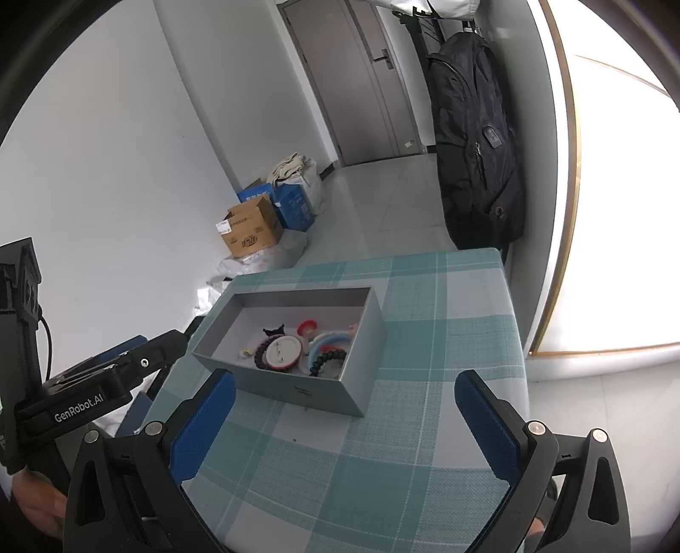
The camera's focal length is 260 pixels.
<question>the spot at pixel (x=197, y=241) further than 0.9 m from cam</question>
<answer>Yes</answer>
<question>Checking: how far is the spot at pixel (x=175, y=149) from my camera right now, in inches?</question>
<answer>Its depth is about 36.4 in.</answer>
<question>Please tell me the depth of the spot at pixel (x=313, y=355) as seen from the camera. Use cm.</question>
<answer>Close to 25.3 cm.</answer>
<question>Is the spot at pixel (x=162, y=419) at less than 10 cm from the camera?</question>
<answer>No</answer>
